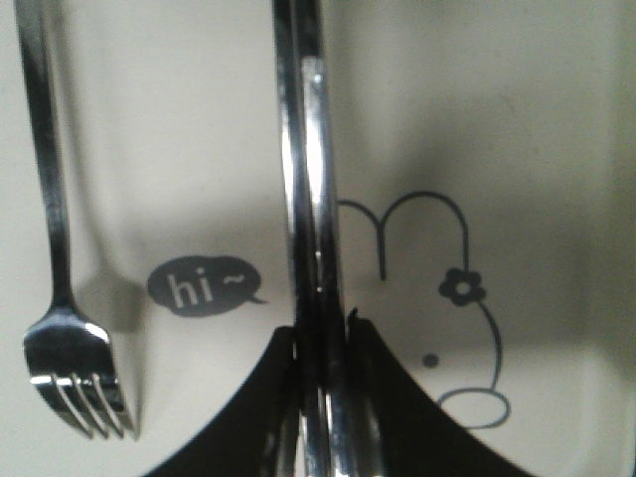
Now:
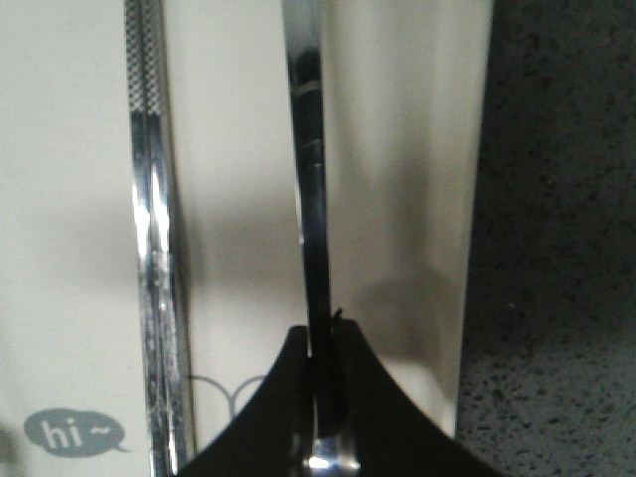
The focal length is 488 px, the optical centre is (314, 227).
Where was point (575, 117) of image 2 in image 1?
out of view
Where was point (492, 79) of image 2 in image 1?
out of view
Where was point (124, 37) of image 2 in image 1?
out of view
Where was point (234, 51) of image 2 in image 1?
out of view
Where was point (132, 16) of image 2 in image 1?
out of view
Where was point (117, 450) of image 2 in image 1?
[252, 302]
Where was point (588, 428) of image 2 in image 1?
out of view
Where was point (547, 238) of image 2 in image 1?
out of view
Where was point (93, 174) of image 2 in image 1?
out of view
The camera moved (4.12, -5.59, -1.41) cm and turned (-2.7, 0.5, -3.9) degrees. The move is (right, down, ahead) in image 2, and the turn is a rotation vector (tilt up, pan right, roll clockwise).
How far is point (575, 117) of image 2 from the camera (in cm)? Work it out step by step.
Same point in image 1: out of view, so can't triangulate
Depth by eye ≈ 11.8 cm
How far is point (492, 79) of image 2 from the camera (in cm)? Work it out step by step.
Same point in image 1: out of view, so can't triangulate
Depth by eye ≈ 11.6 cm
